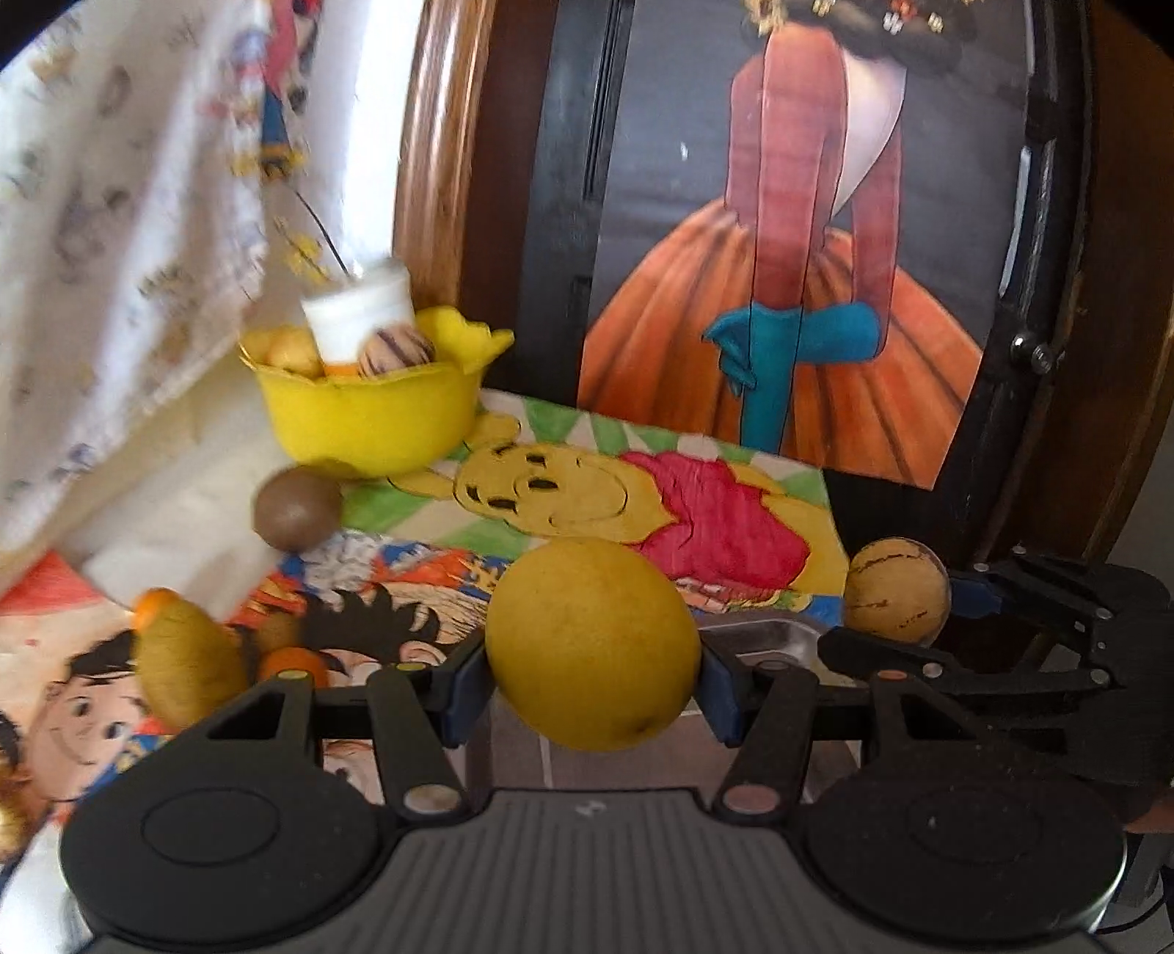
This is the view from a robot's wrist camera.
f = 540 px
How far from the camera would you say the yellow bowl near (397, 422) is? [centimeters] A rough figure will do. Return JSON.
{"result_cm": 35}
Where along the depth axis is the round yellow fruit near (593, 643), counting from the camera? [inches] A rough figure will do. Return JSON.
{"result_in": 5}
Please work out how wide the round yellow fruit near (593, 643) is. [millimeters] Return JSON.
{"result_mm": 48}
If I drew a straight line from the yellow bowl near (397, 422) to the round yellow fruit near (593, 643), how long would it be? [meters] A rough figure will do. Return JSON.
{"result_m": 0.28}
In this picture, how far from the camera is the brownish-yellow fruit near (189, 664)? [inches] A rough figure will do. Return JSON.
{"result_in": 7}
